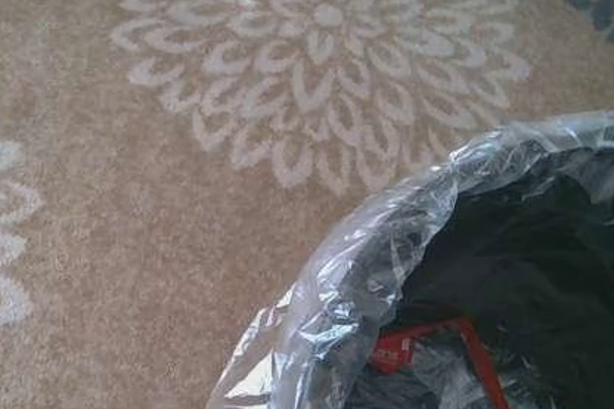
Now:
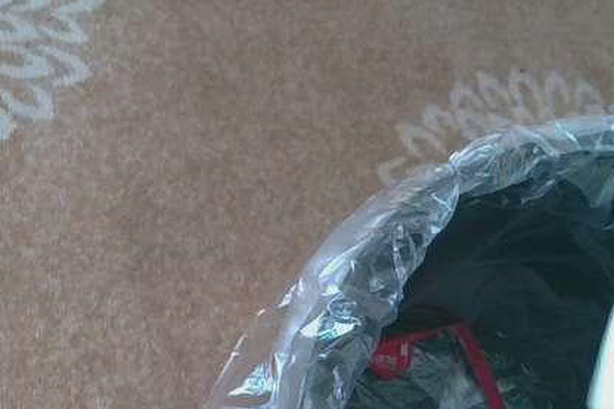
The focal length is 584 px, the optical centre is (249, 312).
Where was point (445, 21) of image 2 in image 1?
out of view
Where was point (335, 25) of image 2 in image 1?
out of view
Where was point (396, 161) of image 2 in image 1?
out of view
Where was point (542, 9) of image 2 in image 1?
out of view
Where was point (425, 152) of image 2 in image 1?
out of view
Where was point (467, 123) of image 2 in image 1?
out of view
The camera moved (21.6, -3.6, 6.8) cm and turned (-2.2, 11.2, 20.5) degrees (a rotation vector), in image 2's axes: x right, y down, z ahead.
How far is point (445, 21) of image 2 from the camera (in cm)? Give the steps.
Same point in image 1: out of view, so can't triangulate
Estimated depth ≈ 67.1 cm
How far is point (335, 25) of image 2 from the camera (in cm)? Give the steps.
Same point in image 1: out of view, so can't triangulate
Estimated depth ≈ 63.7 cm
